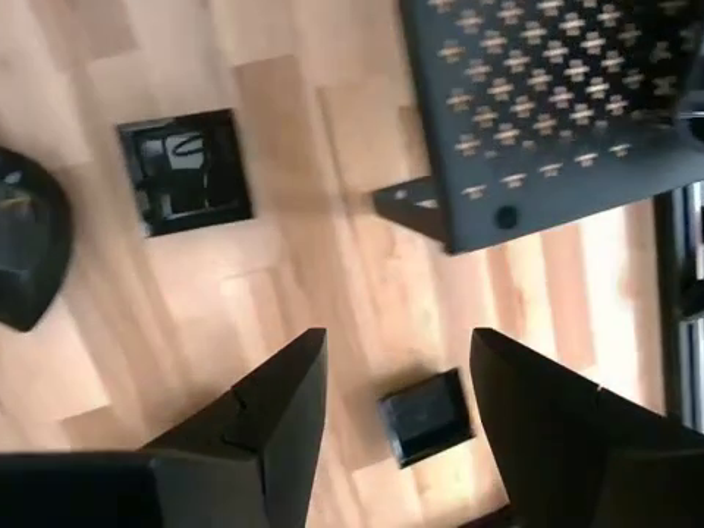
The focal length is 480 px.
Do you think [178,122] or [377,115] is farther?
[377,115]

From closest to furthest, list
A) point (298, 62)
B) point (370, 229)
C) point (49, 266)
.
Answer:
point (49, 266), point (298, 62), point (370, 229)

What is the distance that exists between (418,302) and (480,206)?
154 mm

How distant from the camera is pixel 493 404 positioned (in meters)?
0.091

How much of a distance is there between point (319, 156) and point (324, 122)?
0.79 inches

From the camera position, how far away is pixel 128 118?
0.259 metres

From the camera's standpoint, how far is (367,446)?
0.343 m

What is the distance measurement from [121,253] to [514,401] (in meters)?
0.253

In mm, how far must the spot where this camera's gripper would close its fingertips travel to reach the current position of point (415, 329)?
224

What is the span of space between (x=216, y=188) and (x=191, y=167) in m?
0.017

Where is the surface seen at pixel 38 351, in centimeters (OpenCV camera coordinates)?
(-18.2, 5.1, 27.7)

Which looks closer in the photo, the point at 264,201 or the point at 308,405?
the point at 308,405

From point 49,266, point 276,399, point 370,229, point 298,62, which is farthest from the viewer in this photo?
point 370,229

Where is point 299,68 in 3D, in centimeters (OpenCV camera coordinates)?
(-3.0, -11.3, 27.3)

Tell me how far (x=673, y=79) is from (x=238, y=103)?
0.210 m

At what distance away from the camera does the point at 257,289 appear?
0.297 meters

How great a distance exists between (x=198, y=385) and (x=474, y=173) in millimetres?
222

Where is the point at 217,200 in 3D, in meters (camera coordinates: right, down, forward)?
(-0.076, -0.036, 0.270)

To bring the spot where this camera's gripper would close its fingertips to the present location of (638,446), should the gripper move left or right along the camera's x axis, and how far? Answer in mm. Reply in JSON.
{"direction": "right", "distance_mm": 22}

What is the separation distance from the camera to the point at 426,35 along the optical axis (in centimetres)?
15.8

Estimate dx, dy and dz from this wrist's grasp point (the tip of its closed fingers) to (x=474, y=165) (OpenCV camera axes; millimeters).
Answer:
(32, -55, 64)

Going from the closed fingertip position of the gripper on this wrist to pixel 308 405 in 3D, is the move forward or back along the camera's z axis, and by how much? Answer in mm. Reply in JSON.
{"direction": "back", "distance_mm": 26}

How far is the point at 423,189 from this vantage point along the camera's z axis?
294 mm

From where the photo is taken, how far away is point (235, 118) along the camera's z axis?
271mm

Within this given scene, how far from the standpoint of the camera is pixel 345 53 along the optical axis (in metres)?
0.277

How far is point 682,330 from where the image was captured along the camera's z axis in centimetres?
36.6
